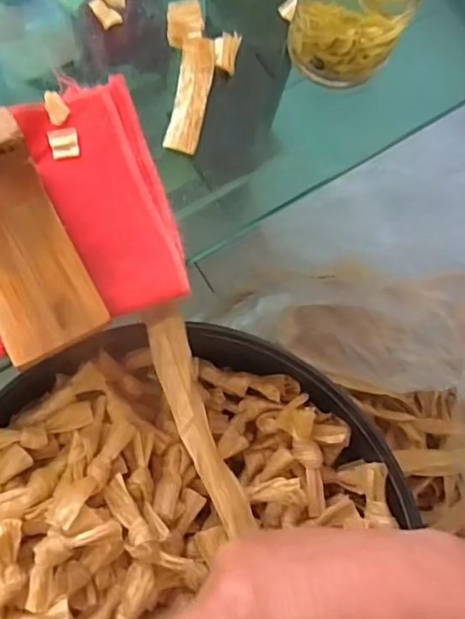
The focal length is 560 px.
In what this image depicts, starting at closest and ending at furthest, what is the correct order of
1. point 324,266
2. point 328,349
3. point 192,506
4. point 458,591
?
point 458,591
point 192,506
point 328,349
point 324,266

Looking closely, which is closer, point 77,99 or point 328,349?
point 77,99

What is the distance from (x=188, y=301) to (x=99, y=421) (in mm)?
407

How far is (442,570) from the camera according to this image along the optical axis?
0.252m

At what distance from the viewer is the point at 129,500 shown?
0.345m

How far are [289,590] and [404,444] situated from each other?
521mm

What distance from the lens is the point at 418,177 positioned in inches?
34.87

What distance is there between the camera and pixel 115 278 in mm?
334

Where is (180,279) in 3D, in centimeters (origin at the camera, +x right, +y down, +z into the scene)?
(-3.3, -1.7, 33.3)

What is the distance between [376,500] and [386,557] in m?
0.134

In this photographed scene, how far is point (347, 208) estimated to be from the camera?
34.28 inches

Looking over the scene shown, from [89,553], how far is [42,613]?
0.137 feet

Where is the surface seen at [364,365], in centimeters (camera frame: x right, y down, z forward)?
(15.6, 7.0, 69.9)

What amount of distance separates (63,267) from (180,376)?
104 mm

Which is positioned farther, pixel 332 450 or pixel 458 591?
pixel 332 450

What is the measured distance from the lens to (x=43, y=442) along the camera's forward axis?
1.156ft

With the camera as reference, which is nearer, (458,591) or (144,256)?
(458,591)

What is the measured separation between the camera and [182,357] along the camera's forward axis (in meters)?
0.362

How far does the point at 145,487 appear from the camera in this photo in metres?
0.352

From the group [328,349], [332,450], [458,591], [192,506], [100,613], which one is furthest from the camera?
[328,349]

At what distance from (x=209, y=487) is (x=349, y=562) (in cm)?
11.2

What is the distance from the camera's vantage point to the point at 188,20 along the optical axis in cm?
38.2

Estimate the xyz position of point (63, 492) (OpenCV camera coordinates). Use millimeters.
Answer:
(-108, 116, 339)
